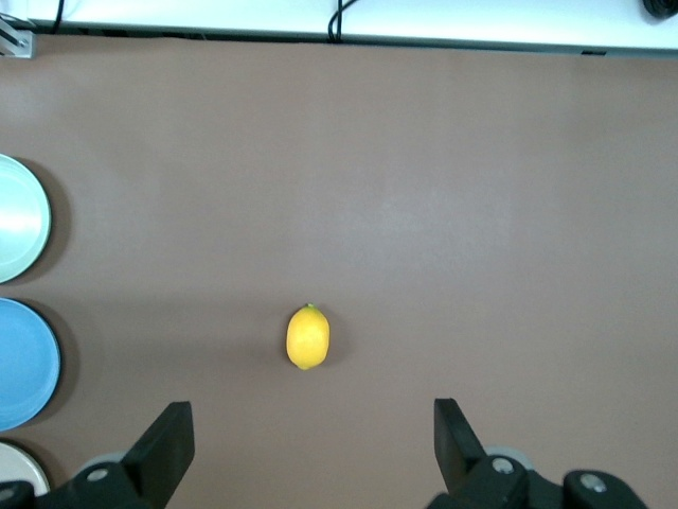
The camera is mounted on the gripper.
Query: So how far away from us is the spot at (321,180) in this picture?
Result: 623 mm.
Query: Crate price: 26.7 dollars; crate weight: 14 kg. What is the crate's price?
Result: The crate's price is 26.7 dollars.
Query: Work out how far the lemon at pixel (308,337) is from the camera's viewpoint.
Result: 560 mm.
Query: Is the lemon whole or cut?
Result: The lemon is whole.
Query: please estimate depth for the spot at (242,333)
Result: 621 mm.
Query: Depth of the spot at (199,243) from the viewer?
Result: 623 mm.
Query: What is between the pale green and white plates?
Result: A blue plate
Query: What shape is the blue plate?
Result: It is round.
